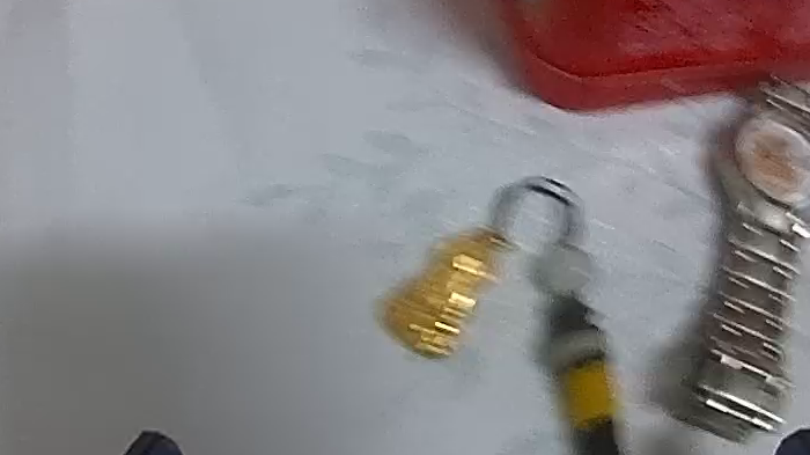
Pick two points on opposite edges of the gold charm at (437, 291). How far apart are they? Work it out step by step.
Actual size ≈ 2.8 cm
Endpoints: (405, 347), (472, 231)
Size in pixels = √((472 − 405)² + (347 − 231)²) = 134 px
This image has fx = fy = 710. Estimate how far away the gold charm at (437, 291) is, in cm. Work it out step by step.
Depth = focal length × actual size / size in pixels = 710 × 2.8 / 134 = 14.8 cm
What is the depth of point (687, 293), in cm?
14.8
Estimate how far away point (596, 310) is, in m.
0.144
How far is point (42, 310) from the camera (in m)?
0.141
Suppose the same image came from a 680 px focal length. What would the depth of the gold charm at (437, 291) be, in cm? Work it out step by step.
Depth = focal length × actual size / size in pixels = 680 × 2.8 / 134 = 14.2 cm
